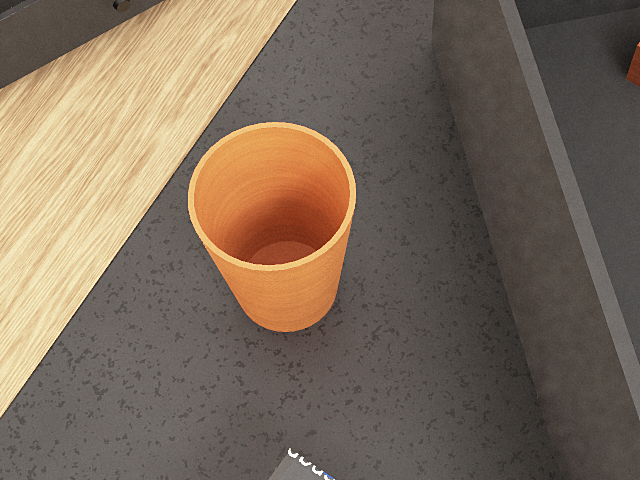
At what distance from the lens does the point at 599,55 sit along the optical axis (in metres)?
0.73

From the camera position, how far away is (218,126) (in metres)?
0.72

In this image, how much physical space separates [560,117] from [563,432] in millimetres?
211

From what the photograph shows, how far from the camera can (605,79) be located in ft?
2.38

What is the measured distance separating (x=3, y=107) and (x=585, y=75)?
1308 mm

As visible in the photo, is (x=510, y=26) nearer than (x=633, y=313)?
Yes

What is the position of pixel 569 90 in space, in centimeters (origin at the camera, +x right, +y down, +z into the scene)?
(15.4, -9.2, 72.2)

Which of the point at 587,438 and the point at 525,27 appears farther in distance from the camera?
the point at 525,27

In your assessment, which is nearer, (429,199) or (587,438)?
(587,438)

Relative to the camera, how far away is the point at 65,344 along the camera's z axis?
2.183 feet

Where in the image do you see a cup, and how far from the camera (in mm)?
[275, 220], 664 mm

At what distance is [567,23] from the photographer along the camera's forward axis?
2.441ft

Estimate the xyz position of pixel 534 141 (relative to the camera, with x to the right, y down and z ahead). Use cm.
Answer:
(9.8, -4.5, 53.5)

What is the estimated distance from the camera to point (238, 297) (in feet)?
2.08

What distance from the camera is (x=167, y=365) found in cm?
65.7

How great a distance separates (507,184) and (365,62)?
6.72 inches

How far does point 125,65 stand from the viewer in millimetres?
1874

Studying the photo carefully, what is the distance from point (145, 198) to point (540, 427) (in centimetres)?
120.7
